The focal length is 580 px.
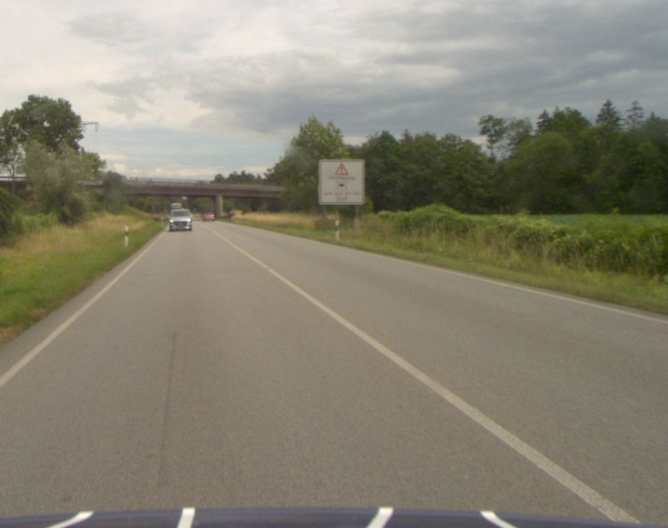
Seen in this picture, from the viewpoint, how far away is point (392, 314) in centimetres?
948

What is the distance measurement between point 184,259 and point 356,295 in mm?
9620

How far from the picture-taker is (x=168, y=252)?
22.8 meters

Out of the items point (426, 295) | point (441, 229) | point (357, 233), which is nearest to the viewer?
point (426, 295)

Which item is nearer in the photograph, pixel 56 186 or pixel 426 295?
pixel 426 295

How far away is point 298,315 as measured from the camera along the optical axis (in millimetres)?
9165

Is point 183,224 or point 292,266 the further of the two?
point 183,224

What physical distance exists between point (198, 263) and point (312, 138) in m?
35.5

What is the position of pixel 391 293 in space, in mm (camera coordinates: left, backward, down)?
(-930, -11855, 531)

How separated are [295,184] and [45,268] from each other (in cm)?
3553

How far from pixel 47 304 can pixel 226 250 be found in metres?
14.9

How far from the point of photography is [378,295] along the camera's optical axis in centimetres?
1132

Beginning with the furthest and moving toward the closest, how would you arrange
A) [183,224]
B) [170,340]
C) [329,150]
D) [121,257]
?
[329,150] > [183,224] > [121,257] > [170,340]

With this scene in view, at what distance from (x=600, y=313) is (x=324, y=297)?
13.9ft

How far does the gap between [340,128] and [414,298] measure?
4213 cm

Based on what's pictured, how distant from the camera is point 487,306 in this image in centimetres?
1044

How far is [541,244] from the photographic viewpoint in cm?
2055

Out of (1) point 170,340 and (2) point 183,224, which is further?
(2) point 183,224

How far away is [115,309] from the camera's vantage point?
963 cm

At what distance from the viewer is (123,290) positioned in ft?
39.3

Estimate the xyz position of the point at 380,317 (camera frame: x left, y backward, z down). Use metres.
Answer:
(-0.57, -9.25, 0.77)

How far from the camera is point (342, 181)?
35.3 metres

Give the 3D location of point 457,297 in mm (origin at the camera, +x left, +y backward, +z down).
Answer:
(-2021, -11423, 551)
